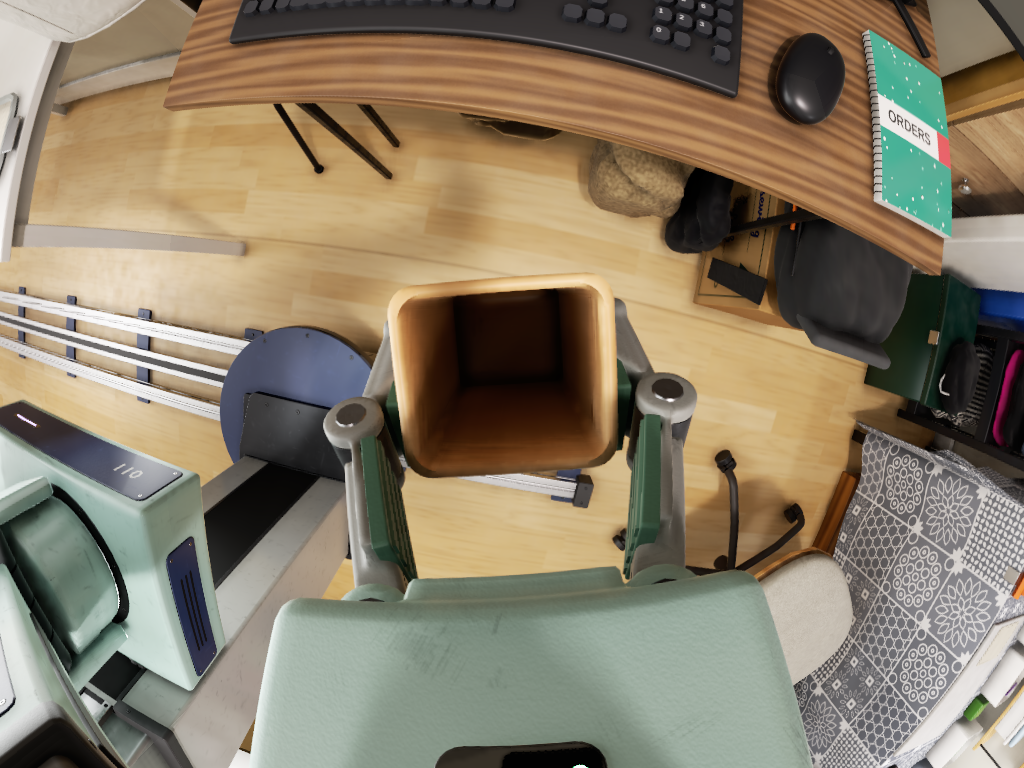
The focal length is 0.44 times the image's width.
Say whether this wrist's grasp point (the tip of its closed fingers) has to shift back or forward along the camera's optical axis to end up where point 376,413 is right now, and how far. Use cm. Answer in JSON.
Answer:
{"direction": "back", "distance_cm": 3.4}

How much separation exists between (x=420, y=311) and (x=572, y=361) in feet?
0.20

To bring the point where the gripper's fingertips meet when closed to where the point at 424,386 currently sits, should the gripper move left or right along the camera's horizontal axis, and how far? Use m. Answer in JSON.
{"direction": "left", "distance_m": 0.022}

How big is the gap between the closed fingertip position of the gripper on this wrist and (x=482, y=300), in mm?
56

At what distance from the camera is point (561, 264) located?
1.03 metres

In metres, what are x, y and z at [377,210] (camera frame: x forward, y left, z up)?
(1.005, 0.328, 0.424)

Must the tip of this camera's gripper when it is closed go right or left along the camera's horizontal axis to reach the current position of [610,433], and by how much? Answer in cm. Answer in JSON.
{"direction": "right", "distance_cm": 2.4}

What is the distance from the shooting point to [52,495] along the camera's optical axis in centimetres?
25.8

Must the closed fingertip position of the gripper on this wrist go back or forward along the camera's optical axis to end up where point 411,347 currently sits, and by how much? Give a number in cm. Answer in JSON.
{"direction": "back", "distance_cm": 3.2}

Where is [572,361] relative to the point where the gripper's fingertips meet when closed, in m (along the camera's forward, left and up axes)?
(0.018, -0.022, 0.000)

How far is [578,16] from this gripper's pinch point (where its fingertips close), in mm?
306

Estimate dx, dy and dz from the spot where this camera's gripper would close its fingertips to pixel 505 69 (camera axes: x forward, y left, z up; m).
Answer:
(0.150, 0.004, 0.235)

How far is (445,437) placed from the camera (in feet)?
0.41

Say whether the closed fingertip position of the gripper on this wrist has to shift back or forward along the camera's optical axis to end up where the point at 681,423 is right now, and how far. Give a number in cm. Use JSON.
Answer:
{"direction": "back", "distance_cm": 3.8}

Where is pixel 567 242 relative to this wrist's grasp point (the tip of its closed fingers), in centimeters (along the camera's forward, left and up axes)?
(88.7, -13.3, 32.8)

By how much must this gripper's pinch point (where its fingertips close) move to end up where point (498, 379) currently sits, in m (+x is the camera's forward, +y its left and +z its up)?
(0.054, 0.004, -0.006)

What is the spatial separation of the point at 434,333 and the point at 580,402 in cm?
5.1

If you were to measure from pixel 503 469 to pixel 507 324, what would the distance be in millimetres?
95

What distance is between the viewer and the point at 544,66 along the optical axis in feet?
0.94

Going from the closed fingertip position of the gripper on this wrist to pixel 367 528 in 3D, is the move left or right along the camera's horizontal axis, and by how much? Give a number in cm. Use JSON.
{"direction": "left", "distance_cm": 2.6}
